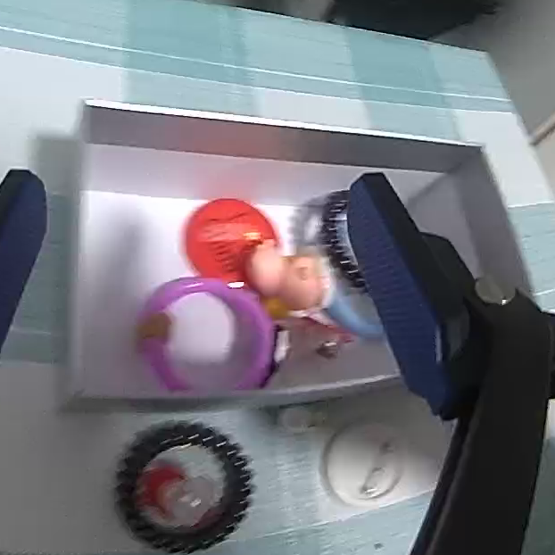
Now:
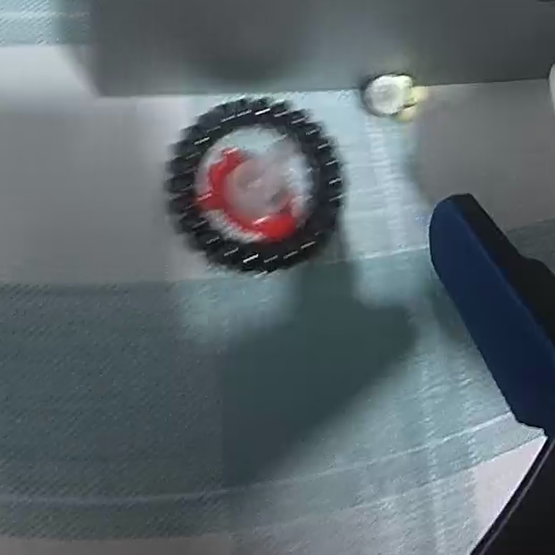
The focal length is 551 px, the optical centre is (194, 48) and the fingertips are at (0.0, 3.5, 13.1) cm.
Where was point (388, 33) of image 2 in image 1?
[300, 395]
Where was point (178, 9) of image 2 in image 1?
[134, 396]
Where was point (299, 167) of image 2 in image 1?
[219, 480]
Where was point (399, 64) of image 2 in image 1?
[307, 400]
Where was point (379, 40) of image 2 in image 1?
[292, 397]
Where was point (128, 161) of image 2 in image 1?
[81, 462]
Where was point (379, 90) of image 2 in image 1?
[289, 416]
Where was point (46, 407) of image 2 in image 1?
out of view
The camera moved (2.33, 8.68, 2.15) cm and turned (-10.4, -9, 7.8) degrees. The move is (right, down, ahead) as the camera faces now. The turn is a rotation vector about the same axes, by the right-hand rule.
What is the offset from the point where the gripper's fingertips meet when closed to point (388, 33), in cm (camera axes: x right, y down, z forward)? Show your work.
Match in image 1: (300, 395)
Lens distortion: too large to triangulate
Estimated depth ~ 14.9 cm
Right of the camera ~ 5.5 cm
Down from the camera ~ -0.4 cm
From the fingertips = (right, down, depth) - fingertips = (5.5, -0.4, 14.9) - (0.0, 3.5, 13.1) = (5.5, -3.9, 1.8) cm
Between the fingers? no
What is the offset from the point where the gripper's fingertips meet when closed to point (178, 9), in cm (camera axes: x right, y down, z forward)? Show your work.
Match in image 1: (134, 396)
Lens distortion: too large to triangulate
Estimated depth ~ 13.2 cm
Right of the camera = (x - centre x) * depth / focal length = (178 - 194) * 13.2 / 551 = -0.4 cm
Down from the camera = (y - centre y) * depth / focal length = (9 - 48) * 13.2 / 551 = -0.9 cm
From the fingertips = (right, down, depth) - fingertips = (-0.4, -0.9, 13.2) - (0.0, 3.5, 13.1) = (-0.4, -4.4, 0.1) cm
Between the fingers? no
